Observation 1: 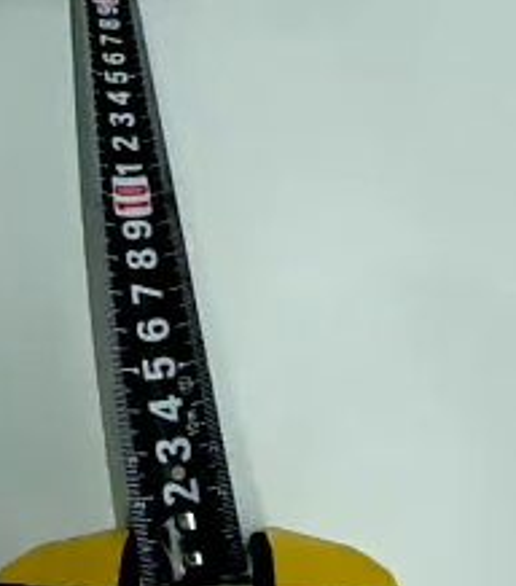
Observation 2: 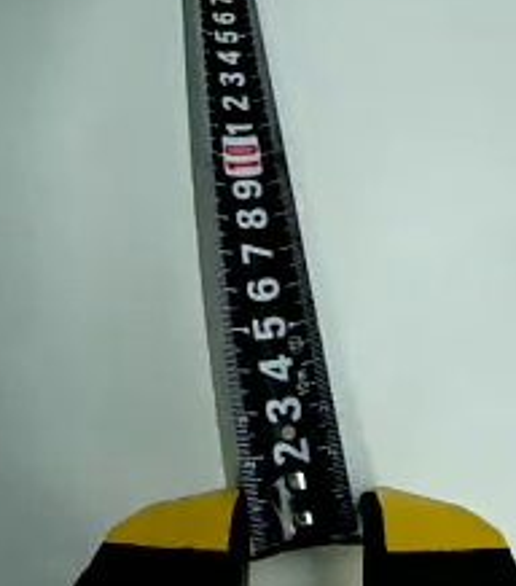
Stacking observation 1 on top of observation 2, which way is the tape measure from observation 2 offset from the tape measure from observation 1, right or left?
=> right
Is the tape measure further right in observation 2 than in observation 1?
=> yes
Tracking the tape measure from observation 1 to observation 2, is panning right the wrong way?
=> no
